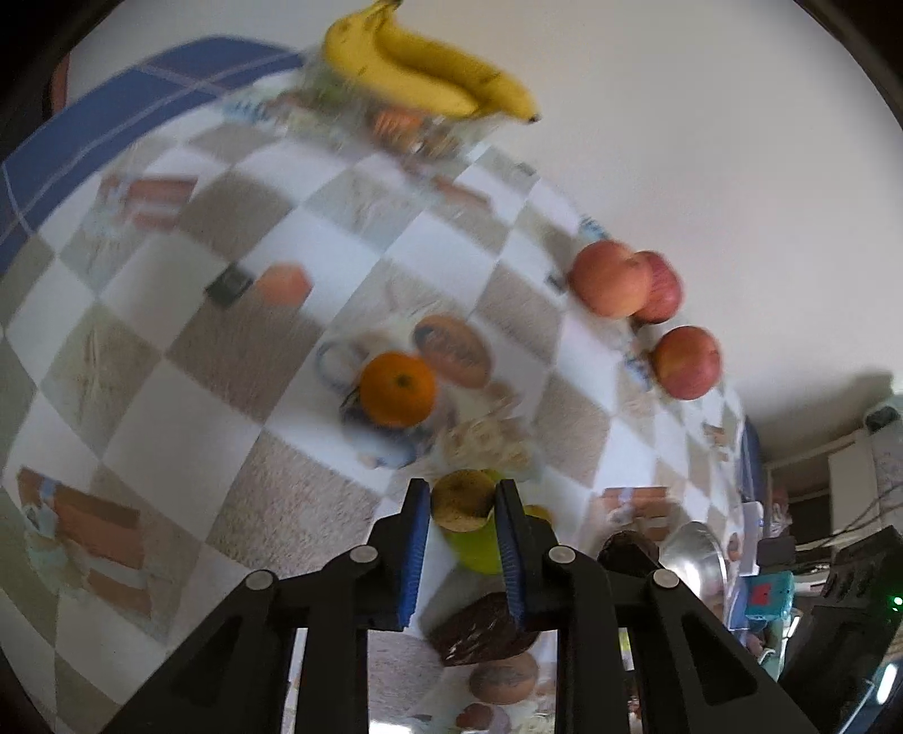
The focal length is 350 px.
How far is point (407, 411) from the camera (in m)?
0.158
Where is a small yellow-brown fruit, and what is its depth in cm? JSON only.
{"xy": [463, 499], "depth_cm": 12.5}
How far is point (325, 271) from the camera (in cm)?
18.1
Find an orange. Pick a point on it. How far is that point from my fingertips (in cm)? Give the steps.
Where the fingertips would meet: pixel (456, 487), depth ≈ 13.1 cm
Orange: pixel (398, 388), depth ≈ 15.4 cm
Forward = object depth - fingertip depth = 15.4 - 13.1 = 2.3 cm
Right of the fingertips ≈ -2.6 cm
Down from the fingertips ≈ -3.9 cm
Total distance = √(forward² + right² + down²) = √(2.3² + (-2.6)² + (-3.9)²) = 5.2 cm
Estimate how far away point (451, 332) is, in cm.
20.9
